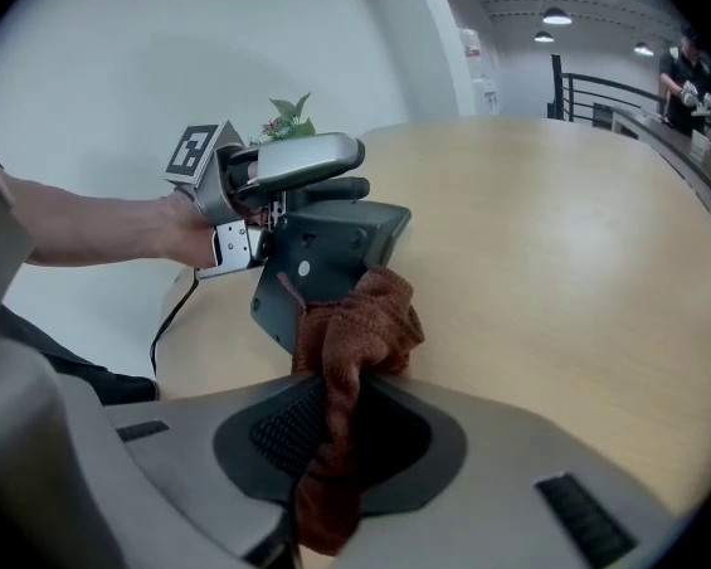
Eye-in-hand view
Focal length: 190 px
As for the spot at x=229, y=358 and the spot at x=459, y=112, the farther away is the spot at x=459, y=112.
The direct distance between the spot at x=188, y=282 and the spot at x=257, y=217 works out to thirty-five centimetres.
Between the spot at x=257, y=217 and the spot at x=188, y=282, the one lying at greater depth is the spot at x=188, y=282.
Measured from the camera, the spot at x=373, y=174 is thirty-three centimetres away.
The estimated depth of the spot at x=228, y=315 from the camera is twenty-two centimetres.
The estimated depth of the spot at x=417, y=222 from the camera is twenty centimetres.
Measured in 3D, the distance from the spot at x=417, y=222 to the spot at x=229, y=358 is twenty-five centimetres.
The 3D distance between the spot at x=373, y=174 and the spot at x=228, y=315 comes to thirty-four centimetres.
